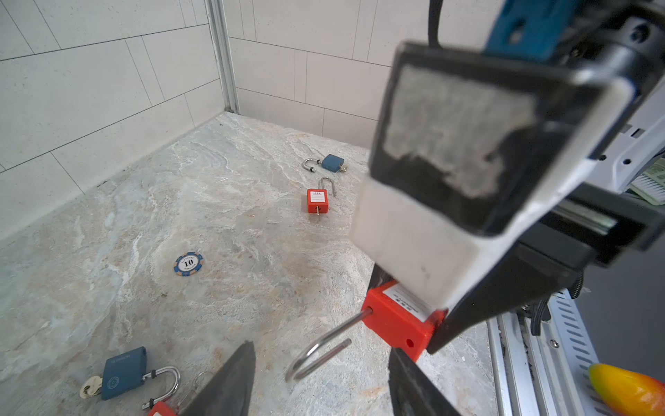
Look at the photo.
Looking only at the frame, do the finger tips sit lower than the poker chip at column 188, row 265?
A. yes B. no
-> A. yes
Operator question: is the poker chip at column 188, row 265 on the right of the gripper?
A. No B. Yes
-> A. No
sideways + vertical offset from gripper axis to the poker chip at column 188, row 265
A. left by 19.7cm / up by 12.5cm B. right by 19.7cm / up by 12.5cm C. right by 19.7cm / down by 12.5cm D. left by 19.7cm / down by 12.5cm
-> D. left by 19.7cm / down by 12.5cm
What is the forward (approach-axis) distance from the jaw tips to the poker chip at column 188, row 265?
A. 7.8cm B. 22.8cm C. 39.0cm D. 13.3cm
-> B. 22.8cm
